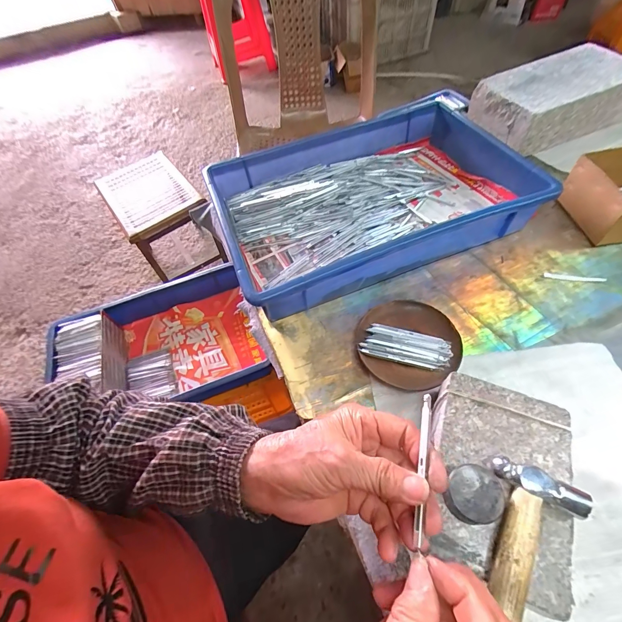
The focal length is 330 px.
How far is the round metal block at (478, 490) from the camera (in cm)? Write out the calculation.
Opposite edges: (442, 496), (506, 496)
True size ≈ 4.7 cm
Size in pixels = 506 - 442 = 64 px
Distance = focal length * true size / size in pixels = 330 * 4.7 / 64 = 24.2 cm
